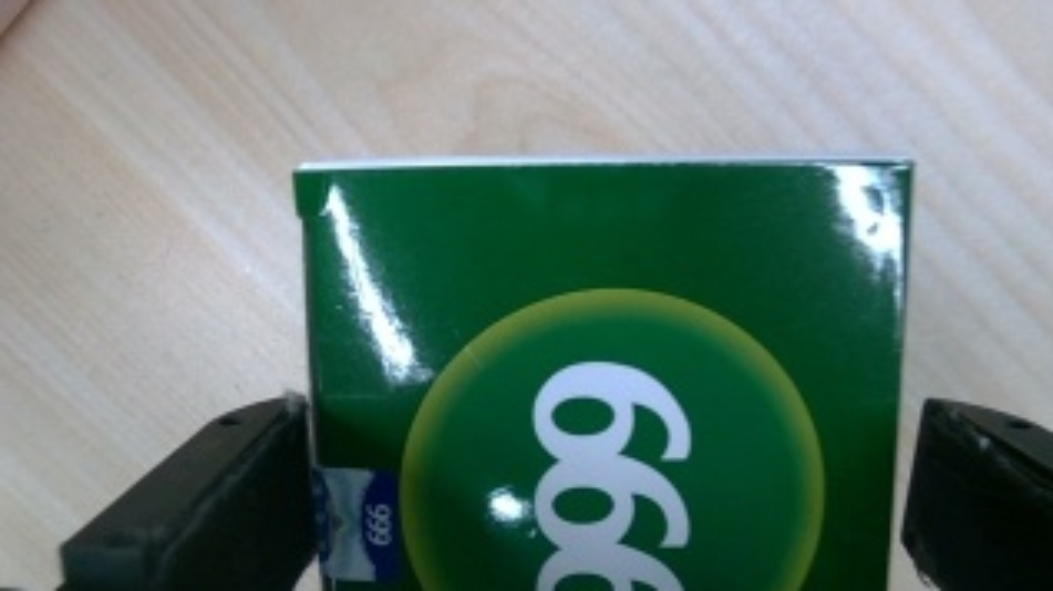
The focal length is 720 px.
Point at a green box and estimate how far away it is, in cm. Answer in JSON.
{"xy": [606, 317], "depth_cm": 7.7}
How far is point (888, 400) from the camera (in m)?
0.078
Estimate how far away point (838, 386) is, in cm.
7.8
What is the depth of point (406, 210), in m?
0.076
